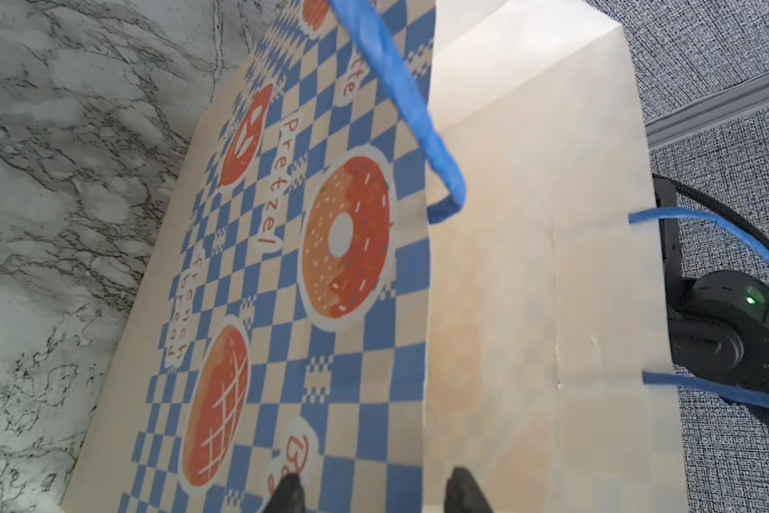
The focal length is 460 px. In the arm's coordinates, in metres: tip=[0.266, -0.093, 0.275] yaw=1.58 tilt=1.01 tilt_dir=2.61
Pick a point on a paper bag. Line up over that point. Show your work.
Paper bag: pixel (266, 377)
Spot straight below the gripper: (367, 485)
Offset right in the picture ≈ -0.001 m
Offset up in the picture ≈ 0.022 m
Picture right, in the arm's axes = (cos(yaw), sin(yaw)) = (cos(1.58), sin(1.58)) = (-0.009, 1.000)
Picture up, in the arm's axes = (-sin(yaw), cos(yaw)) = (-1.000, -0.009)
Move = offset right × picture right + offset up × picture up = -0.001 × (-0.009, 1.000) + 0.022 × (-1.000, -0.009) = (-0.022, -0.001) m
New position = tip + move = (0.266, -0.093) + (-0.022, -0.001) = (0.244, -0.094) m
Length of the move = √((-0.022)² + (-0.001)²) = 0.022 m
Lined up already (within 0.02 m)? 0.022 ≥ 0.02, so no
